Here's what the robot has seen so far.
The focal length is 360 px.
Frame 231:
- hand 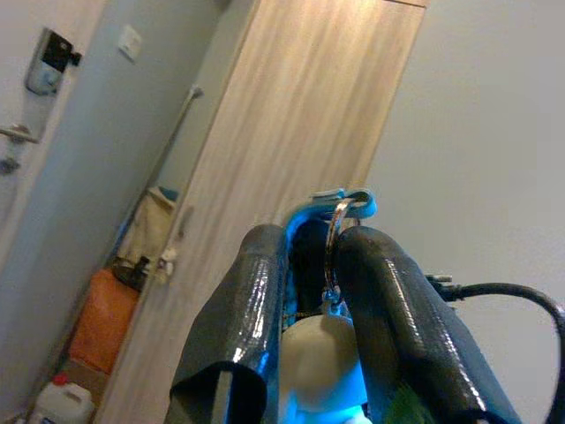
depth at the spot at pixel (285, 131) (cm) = 98.1
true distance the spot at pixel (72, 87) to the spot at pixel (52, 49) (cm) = 10.0
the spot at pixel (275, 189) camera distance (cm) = 97.8
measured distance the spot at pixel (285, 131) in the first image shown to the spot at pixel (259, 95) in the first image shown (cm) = 12.4
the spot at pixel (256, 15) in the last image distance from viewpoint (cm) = 100.4
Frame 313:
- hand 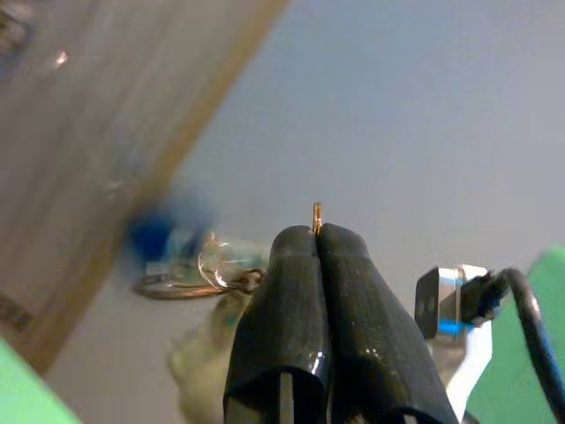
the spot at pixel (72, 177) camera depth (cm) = 80.3
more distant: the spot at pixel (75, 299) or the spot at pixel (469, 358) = spot at pixel (75, 299)
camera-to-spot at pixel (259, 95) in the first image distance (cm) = 99.6
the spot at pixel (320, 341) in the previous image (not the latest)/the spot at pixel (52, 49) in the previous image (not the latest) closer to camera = spot at pixel (320, 341) in the previous image (not the latest)
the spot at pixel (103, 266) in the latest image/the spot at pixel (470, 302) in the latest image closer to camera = spot at pixel (470, 302) in the latest image
